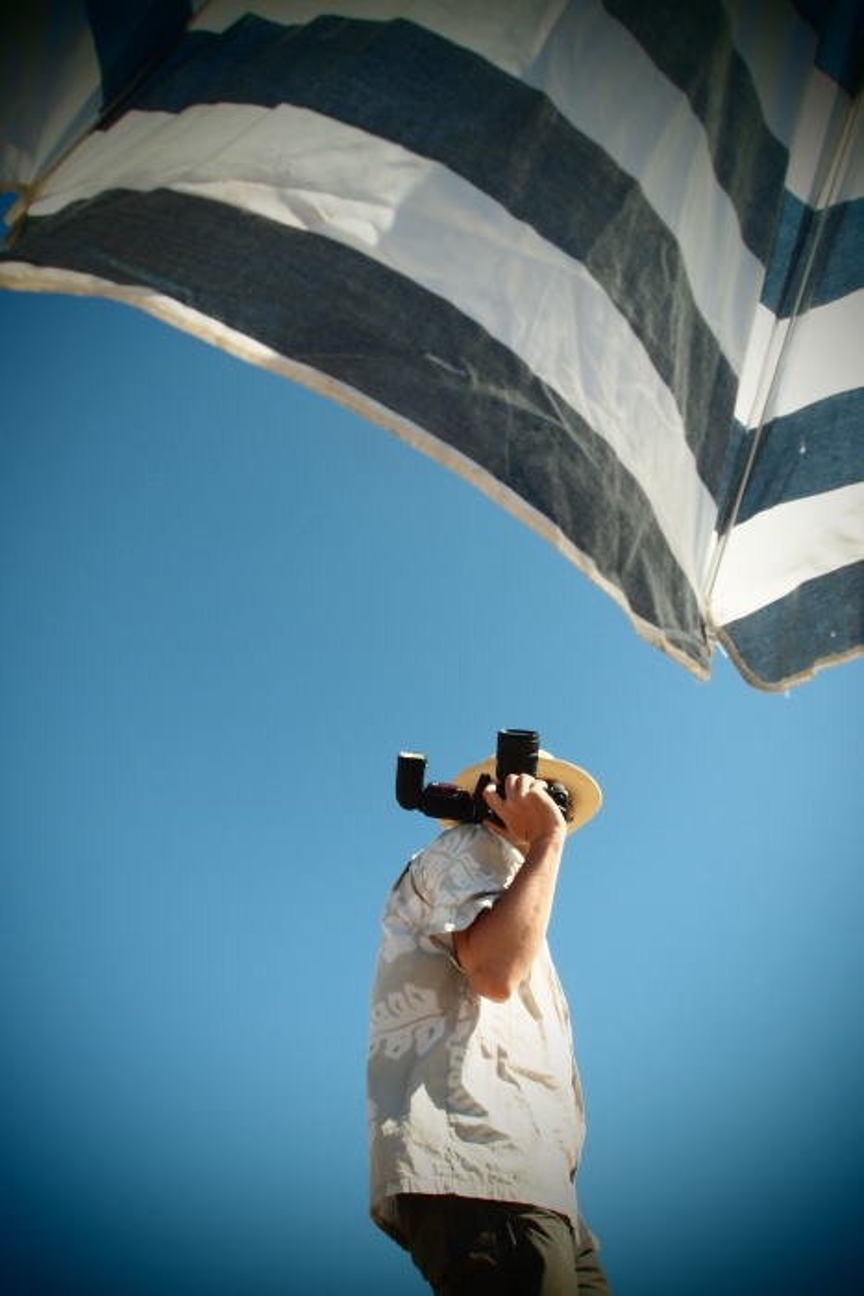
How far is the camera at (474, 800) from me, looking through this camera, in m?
Maybe 1.498 m.
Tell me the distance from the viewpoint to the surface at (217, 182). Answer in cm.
The camera is 89.8 cm from the surface at (217, 182).
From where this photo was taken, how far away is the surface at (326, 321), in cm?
Estimated at 89.6 cm.
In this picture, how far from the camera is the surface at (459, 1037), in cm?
119.1 cm or so.
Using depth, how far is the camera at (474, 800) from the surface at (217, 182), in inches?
About 43.3 in.
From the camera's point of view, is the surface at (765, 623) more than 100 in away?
nope
